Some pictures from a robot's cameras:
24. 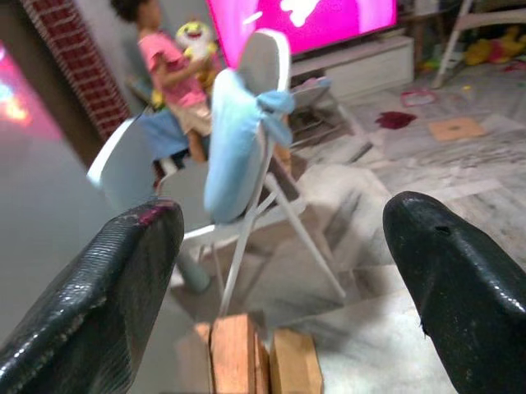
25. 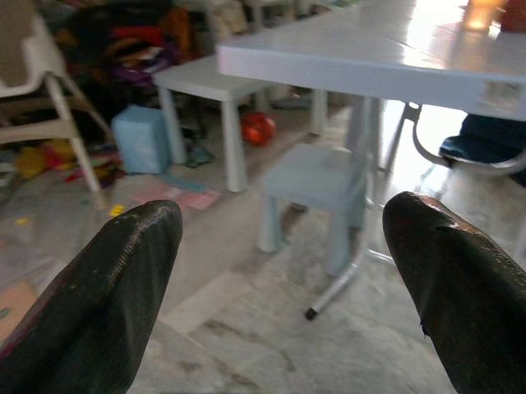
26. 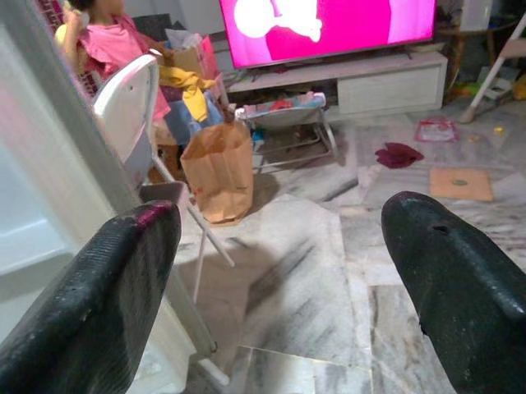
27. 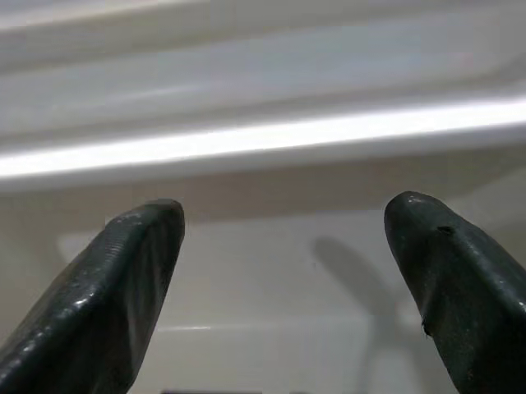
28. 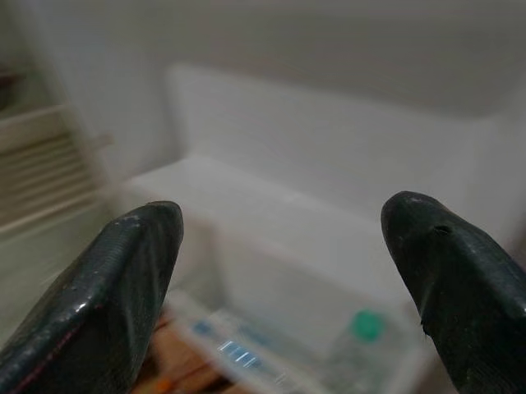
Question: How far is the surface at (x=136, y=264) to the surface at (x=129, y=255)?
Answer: 0.1 inches.

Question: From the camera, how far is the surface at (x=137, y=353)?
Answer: 2.8 inches.

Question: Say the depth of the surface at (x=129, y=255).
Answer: 2.6 inches.

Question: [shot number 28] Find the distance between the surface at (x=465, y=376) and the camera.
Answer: 2.6 inches.

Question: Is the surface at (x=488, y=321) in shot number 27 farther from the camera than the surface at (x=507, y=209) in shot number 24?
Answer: Nope.

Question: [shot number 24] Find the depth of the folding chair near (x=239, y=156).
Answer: 25.8 inches.

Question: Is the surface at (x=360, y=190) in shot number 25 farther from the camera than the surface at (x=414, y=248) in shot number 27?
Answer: Yep.

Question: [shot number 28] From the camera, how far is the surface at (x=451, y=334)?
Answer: 2.8 inches.

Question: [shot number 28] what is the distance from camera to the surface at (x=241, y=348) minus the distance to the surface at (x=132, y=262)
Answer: 15.3 inches.

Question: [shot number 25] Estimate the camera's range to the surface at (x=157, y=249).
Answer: 3.2 inches.

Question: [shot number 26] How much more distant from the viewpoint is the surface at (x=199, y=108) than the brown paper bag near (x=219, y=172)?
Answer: 9.0 inches.

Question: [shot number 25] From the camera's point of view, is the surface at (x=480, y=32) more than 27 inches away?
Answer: Nope.

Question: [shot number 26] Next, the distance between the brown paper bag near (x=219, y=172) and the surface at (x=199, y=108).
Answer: 15.9 inches.

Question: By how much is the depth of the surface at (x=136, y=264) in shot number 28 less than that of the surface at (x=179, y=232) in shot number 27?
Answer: 1.0 inches.

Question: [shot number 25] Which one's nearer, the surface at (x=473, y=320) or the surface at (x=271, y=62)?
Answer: The surface at (x=473, y=320).

